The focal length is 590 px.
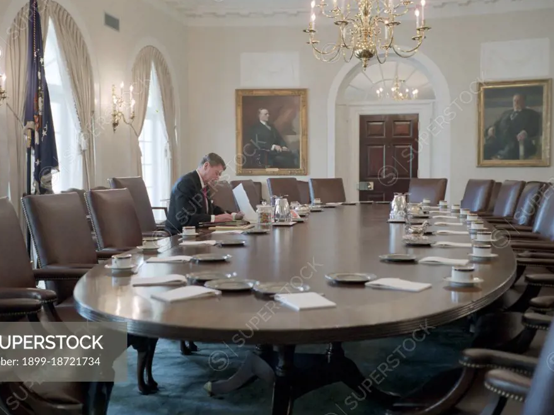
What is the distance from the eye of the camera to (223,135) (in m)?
9.69

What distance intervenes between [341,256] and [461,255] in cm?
58

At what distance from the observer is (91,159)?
21.3 ft

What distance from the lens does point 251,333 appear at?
4.95ft

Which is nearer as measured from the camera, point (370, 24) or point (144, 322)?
point (144, 322)

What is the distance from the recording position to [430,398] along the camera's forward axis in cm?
177

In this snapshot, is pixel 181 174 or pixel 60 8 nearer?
pixel 60 8

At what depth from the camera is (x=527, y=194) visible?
536 centimetres

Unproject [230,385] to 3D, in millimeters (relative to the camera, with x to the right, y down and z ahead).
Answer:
(-230, 891, 2923)

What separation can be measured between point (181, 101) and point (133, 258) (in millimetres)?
6924

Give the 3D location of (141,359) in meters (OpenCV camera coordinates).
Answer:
(-0.70, 0.79, 3.02)

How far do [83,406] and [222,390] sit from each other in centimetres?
124

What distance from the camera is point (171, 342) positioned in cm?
406

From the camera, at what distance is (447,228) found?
4020 mm

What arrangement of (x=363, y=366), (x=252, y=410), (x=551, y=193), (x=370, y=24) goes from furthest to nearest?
(x=370, y=24), (x=551, y=193), (x=363, y=366), (x=252, y=410)

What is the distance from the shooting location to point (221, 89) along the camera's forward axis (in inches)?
379

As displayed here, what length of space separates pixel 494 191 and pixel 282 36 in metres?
4.13

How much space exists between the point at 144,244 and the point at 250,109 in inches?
268

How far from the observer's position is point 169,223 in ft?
15.5

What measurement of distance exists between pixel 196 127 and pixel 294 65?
191cm

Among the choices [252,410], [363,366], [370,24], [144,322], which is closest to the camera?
[144,322]

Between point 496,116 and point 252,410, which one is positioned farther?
point 496,116

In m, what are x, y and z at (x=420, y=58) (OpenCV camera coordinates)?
(2.25, -2.35, 9.25)
